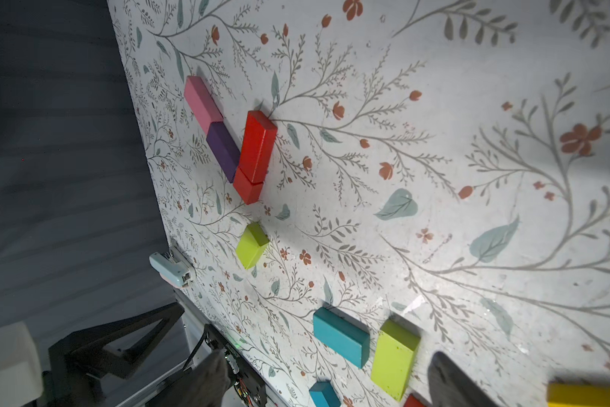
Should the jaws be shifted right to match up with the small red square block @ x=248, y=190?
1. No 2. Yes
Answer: 1
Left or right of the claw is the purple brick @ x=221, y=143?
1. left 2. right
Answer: 1
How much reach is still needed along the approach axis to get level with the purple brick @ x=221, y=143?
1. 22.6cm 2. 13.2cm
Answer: 1
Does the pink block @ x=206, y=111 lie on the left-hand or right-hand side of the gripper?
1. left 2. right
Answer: 1
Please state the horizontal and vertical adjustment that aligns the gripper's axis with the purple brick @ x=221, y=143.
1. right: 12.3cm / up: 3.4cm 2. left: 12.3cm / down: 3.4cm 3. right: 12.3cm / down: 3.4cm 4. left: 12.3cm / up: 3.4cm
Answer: 4
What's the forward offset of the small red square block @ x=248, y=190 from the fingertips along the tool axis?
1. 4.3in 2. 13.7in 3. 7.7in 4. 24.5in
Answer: 3
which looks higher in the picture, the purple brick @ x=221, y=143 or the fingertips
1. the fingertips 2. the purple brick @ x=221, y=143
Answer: 2
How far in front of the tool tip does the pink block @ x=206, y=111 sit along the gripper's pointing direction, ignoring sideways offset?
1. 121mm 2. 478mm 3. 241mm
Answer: 3
